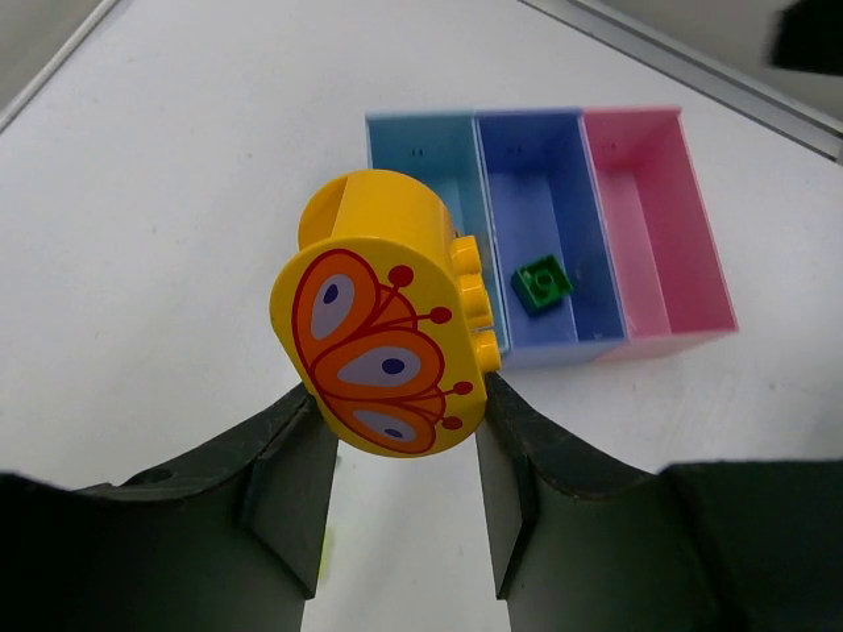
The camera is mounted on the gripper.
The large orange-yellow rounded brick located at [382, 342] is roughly 4.3 centimeters across.
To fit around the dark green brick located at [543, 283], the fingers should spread 3.7 centimeters.
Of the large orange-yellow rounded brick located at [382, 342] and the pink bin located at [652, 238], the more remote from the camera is the pink bin.
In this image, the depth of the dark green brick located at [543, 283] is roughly 38.0 centimeters.
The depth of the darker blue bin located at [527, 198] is 41.1 centimeters.
